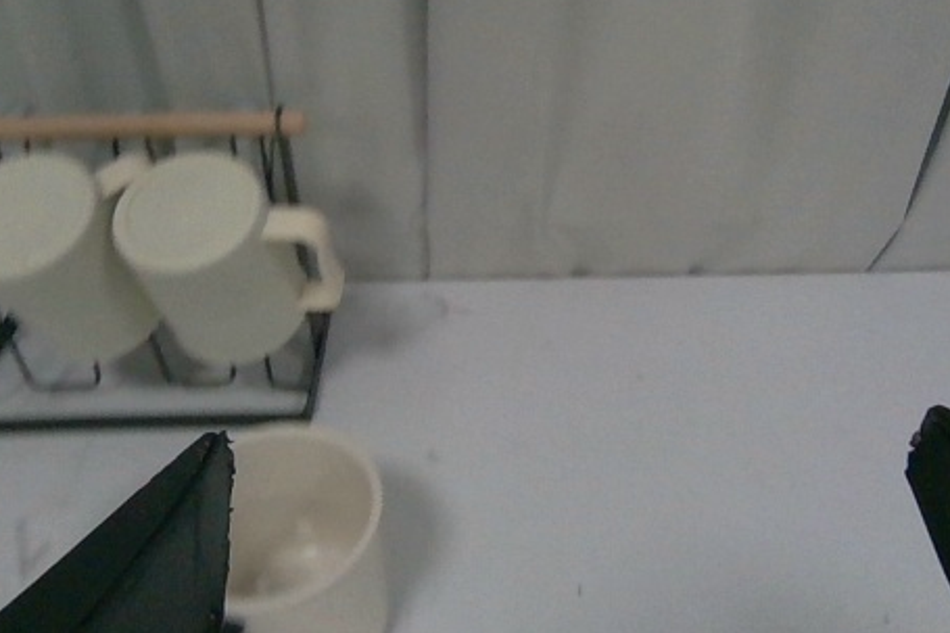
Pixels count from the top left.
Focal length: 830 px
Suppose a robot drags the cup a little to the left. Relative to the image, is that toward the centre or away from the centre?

away from the centre

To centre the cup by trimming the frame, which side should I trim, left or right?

right

